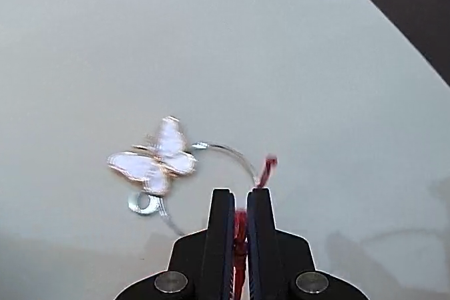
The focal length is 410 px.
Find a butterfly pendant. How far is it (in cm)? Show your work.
Pixel: (153, 171)
Endpoints: (131, 180), (185, 141)
Span in the image = sqrt((185 - 131)^2 + (180 - 141)^2) = 67 px
Actual span: about 3.4 cm
Distance = focal length * actual span / span in the image = 410 * 3.4 / 67 = 20.8 cm
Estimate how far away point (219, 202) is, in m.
0.110
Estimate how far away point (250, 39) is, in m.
0.249
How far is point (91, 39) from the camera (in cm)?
23.3
